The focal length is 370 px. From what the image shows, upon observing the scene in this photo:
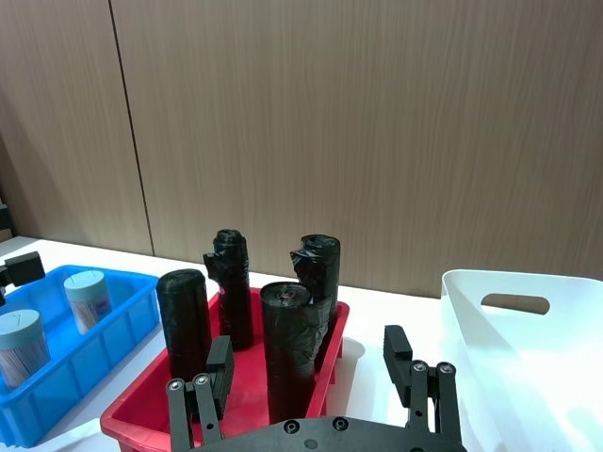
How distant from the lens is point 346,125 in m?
0.553

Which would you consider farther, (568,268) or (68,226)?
(68,226)

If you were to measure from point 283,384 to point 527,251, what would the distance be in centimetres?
41.4

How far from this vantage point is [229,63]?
0.575 metres

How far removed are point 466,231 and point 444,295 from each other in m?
0.169

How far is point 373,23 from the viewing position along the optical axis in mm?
494

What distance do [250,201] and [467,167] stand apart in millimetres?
350

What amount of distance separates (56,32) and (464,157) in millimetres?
715

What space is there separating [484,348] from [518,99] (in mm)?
324

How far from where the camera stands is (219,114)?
0.611m

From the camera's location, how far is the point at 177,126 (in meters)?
0.643

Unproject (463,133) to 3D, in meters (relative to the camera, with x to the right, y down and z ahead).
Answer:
(0.224, -0.128, 0.506)

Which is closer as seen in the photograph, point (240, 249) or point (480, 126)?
point (240, 249)

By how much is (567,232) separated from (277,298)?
1.440 ft

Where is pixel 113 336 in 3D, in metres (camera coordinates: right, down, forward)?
(-0.231, 0.137, 0.457)

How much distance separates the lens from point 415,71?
1.634ft

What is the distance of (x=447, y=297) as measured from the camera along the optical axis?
0.411m

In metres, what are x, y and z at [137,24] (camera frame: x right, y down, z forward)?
(-0.265, -0.328, 0.598)

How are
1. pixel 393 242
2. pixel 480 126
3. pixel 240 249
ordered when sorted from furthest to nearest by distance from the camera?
pixel 393 242 → pixel 480 126 → pixel 240 249

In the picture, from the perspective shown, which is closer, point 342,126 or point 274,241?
point 342,126

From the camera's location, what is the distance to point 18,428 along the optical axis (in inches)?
13.53

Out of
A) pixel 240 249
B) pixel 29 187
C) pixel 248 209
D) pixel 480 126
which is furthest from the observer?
pixel 29 187

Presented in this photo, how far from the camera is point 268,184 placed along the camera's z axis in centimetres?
62.8
